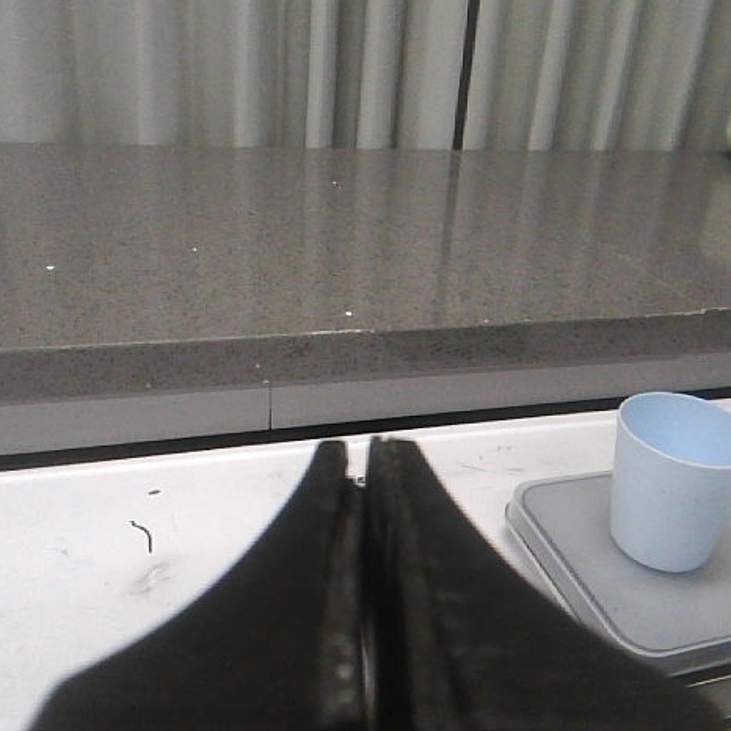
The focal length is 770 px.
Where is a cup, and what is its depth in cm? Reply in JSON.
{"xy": [664, 510], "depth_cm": 42.4}
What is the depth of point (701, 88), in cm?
128.8
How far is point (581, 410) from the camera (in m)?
0.69
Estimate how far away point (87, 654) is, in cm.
41.4
